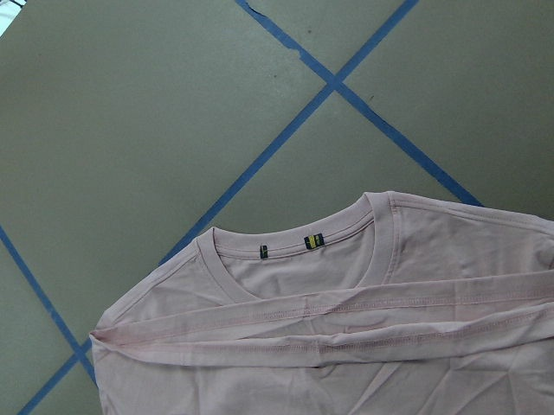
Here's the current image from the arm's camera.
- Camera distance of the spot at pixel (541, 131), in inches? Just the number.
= 12.8
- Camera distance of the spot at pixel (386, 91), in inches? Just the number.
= 14.4
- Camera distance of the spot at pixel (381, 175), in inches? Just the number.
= 14.1
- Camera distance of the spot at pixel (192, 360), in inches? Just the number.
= 15.4
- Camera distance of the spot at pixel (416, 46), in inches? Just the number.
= 14.3
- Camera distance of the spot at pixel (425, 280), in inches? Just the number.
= 13.2
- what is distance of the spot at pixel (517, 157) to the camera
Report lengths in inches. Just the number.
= 12.9
